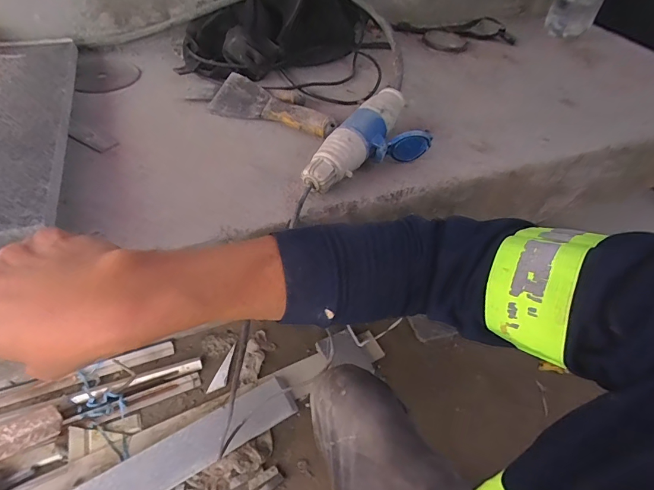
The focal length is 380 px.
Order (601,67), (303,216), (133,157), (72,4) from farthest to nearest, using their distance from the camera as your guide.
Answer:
(601,67), (72,4), (133,157), (303,216)

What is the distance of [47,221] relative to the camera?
309 millimetres

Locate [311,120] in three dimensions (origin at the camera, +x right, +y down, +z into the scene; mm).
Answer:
(-20, -160, 492)

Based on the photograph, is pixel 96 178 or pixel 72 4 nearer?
pixel 96 178

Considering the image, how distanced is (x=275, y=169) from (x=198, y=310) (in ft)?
0.814

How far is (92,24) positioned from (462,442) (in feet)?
3.971

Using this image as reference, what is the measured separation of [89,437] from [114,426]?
53 mm

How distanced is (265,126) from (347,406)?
1.388 ft

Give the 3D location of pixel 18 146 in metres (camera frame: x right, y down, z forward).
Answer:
(-0.307, -0.098, 0.380)

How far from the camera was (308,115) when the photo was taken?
0.493 metres

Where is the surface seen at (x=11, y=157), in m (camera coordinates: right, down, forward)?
(-0.302, -0.084, 0.366)

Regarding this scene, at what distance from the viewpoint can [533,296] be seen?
238mm

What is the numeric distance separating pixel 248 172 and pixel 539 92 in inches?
20.76

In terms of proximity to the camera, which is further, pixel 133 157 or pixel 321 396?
pixel 321 396

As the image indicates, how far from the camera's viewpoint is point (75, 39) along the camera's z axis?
60.8cm

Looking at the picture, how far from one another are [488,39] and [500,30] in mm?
46

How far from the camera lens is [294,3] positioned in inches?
23.45

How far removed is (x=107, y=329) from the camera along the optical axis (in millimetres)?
220

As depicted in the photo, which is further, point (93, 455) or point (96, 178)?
point (93, 455)

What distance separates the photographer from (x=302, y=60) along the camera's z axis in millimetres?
619

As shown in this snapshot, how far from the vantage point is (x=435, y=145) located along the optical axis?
50.5 cm

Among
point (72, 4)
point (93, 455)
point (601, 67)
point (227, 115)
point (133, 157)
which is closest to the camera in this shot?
point (133, 157)

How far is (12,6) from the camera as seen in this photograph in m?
0.552
